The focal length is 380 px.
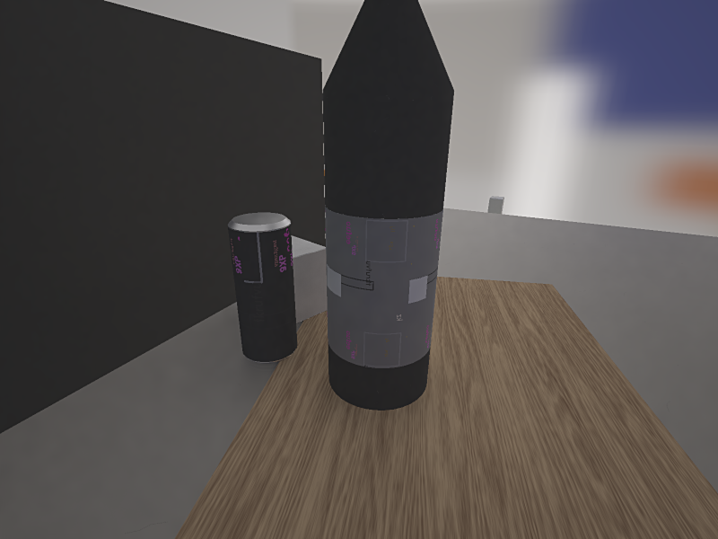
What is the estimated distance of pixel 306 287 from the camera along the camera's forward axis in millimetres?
424

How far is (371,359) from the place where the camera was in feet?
0.936

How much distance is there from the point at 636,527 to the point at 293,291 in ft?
0.939

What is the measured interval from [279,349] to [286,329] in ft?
0.067

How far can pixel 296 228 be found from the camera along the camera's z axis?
1070mm

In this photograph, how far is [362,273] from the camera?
262mm

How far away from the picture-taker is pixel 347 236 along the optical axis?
0.258 metres

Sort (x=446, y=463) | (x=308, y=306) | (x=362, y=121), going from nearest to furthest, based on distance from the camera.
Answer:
(x=362, y=121), (x=446, y=463), (x=308, y=306)

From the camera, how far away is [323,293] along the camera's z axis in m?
0.446

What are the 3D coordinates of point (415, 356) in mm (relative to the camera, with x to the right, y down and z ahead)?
(44, 67, 294)

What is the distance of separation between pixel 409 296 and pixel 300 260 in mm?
172

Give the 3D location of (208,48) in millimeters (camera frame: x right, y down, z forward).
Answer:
(-281, -412, 711)

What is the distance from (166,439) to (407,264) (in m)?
0.213

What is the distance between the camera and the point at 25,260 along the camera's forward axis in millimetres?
510

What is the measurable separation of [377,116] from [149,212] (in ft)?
1.886

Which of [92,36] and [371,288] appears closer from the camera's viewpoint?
[371,288]

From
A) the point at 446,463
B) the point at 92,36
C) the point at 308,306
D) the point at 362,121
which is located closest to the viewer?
the point at 362,121

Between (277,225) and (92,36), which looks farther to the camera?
(92,36)

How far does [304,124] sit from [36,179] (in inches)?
25.46

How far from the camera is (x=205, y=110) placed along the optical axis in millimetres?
729

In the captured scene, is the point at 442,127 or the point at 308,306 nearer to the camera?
the point at 442,127

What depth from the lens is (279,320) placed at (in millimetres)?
342

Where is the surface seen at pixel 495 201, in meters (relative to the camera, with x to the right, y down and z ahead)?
(0.908, -0.450, 2.523)
